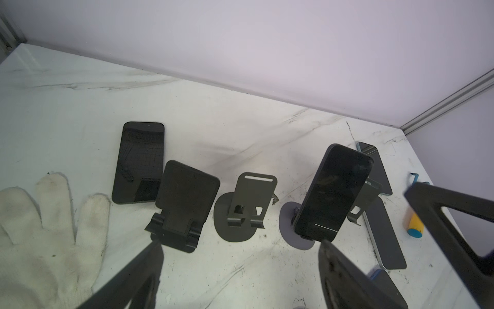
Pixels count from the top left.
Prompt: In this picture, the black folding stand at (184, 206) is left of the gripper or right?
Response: left

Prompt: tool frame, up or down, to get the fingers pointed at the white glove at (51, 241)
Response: Down

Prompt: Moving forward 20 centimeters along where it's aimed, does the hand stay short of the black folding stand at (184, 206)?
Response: No

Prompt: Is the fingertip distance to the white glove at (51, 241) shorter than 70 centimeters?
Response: Yes

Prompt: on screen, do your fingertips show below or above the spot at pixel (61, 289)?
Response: Above

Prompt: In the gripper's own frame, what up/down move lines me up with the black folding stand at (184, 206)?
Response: Down by 7.0 centimeters

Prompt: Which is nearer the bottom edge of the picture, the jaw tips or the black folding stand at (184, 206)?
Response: The jaw tips

